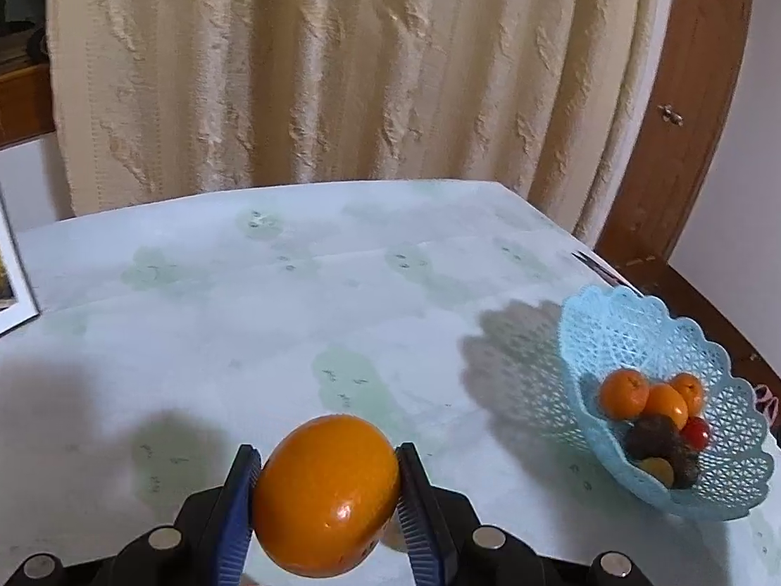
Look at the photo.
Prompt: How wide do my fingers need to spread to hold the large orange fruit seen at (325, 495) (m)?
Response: 0.03 m

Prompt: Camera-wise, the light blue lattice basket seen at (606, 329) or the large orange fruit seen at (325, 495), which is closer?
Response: The large orange fruit

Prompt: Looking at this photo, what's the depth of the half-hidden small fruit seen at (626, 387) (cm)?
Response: 25 cm

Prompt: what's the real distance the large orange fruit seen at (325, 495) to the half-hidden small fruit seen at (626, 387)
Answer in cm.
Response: 26 cm

